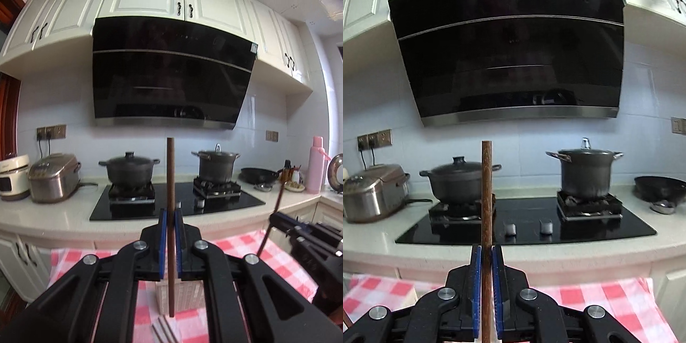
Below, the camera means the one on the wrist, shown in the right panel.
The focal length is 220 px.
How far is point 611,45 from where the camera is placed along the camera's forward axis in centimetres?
70.4

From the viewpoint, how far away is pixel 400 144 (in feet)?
3.404

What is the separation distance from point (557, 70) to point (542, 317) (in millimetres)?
876

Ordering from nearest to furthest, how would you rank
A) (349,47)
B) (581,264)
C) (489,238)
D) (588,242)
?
(489,238), (581,264), (588,242), (349,47)

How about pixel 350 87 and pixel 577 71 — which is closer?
pixel 577 71

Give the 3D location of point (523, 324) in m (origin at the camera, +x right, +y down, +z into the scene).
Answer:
(0.005, 0.053, 0.063)

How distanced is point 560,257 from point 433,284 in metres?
0.342

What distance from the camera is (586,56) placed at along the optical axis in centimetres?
74.6

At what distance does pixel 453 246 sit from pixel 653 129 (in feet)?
3.691

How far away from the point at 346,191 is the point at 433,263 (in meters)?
0.534

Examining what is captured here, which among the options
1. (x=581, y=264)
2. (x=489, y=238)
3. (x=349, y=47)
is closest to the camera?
(x=489, y=238)

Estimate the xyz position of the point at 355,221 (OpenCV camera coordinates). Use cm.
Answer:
(-64.6, 19.1, 70.1)

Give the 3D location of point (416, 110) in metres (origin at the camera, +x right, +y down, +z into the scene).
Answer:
(-0.494, -0.327, 1.013)

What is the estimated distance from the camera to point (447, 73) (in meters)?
0.785

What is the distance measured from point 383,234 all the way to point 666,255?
2.901 feet

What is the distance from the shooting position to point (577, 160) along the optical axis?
68.0 cm

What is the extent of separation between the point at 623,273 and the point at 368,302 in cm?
67.7

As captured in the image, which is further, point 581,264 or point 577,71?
point 577,71

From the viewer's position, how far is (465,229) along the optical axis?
2.111 ft

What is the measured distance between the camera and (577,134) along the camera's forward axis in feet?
3.334

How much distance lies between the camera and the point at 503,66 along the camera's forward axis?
78.2cm

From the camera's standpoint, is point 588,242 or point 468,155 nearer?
point 588,242

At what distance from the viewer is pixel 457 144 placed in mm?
1035
